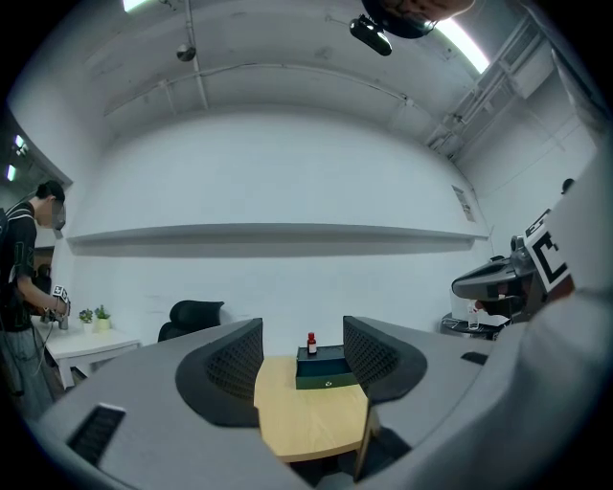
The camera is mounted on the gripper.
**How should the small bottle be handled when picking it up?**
Grip it gently around the sides of its body and keep it upright so that it doesn't tip over.

**Camera distance of the spot located at (x=311, y=344)? A rough figure will do. Write numbers in words.**
Fifty-nine centimetres.

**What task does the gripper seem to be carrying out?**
It seems to be reaching toward a small table, probably to pick something up or work with the items there.

**Tell me if the spot at pixel (x=387, y=202) is nearer to the camera than 50 centimetres. Yes or no?**
No.

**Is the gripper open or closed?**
The gripper is open, with a wide gap between its two jaws.

